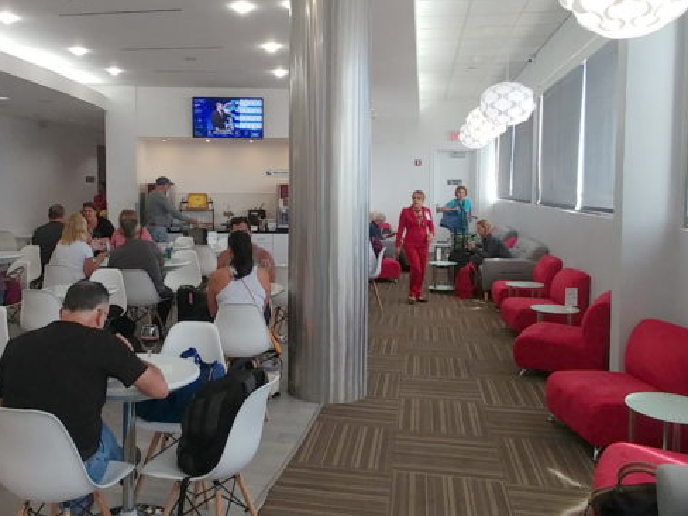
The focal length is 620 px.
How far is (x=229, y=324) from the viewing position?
442cm

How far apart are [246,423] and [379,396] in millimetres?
2569

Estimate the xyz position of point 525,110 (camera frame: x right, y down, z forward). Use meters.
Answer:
(2.05, -1.68, 6.92)

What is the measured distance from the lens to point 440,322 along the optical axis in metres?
7.79

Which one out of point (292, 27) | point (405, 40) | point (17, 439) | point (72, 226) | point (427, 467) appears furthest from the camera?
point (405, 40)

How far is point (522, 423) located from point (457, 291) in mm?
5139

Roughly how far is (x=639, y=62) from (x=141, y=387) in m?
3.81

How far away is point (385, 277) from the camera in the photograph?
10685 mm

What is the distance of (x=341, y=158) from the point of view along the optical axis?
4723mm

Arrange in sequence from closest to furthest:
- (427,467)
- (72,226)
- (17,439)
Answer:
(17,439) < (427,467) < (72,226)

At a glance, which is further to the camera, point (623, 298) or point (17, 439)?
point (623, 298)

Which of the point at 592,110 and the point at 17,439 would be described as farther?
the point at 592,110

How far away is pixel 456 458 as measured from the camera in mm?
3969

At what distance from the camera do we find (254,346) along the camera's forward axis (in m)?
4.44

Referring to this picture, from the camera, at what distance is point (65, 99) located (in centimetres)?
963

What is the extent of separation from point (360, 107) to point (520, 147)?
289 inches

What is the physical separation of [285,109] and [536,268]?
17.1 feet

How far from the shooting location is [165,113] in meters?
10.6

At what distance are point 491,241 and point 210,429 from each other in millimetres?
7507

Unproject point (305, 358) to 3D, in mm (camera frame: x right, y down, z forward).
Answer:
(-303, 774, 4898)

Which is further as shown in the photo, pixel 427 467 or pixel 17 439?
pixel 427 467

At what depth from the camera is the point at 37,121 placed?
523 inches

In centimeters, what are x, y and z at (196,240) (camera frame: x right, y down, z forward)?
(-229, -29, 964)
